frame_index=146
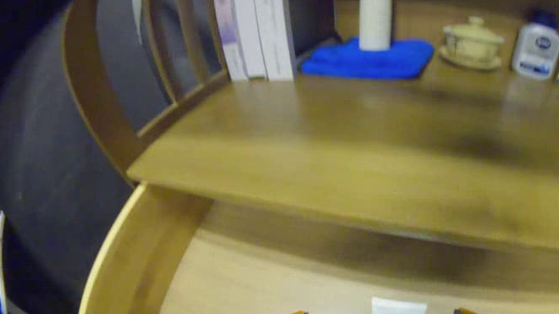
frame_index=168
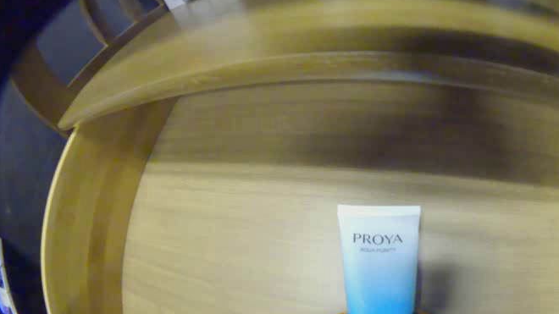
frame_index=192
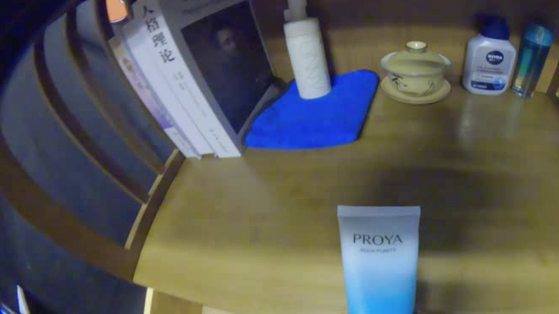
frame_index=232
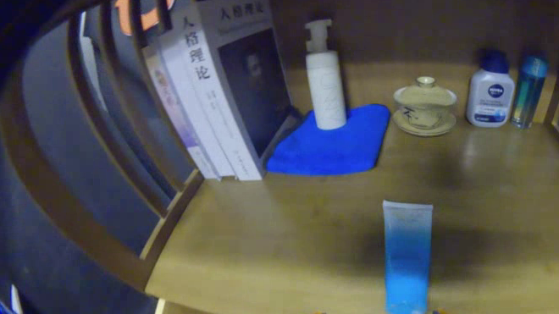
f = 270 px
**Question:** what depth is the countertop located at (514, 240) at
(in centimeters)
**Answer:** Roughly 16.2 cm.

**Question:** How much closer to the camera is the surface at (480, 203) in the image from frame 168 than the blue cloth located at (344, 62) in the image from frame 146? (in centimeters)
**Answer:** 15.6 cm.

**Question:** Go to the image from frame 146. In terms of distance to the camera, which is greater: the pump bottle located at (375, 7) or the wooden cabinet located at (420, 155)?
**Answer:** The pump bottle.

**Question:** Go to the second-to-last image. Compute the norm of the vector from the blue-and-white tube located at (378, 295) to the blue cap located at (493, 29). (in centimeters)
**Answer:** Roughly 33.2 cm.

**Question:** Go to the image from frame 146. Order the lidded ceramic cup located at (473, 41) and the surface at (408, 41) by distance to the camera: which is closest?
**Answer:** The lidded ceramic cup located at (473, 41).

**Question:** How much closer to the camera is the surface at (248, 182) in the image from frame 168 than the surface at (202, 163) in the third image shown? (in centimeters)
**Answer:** 14.8 cm.

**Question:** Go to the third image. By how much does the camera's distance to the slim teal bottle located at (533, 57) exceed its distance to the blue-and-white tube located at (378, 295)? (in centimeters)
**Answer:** Roughly 11.4 cm.

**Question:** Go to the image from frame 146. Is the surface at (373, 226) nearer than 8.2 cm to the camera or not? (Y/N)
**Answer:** N.

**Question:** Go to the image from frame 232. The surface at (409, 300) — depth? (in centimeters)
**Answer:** Roughly 14.6 cm.

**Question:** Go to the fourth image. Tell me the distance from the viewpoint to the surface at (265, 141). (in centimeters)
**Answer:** Roughly 36.9 cm.

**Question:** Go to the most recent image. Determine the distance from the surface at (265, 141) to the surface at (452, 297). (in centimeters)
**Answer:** Roughly 30.1 cm.

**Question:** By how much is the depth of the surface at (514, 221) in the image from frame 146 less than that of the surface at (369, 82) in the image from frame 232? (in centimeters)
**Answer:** 27.4 cm.

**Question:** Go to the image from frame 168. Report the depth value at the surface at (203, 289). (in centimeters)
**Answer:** Roughly 18.1 cm.

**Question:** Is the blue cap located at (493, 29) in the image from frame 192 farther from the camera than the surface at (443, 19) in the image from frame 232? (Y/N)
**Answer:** N.

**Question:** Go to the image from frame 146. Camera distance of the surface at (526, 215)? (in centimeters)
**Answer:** Roughly 9.7 cm.

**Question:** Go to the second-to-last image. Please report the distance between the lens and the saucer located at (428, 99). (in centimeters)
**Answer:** Roughly 28.6 cm.

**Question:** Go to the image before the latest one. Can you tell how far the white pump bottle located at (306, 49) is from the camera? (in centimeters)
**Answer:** Roughly 31.6 cm.

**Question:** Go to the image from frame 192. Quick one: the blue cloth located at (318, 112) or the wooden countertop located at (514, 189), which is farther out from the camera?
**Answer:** The blue cloth.

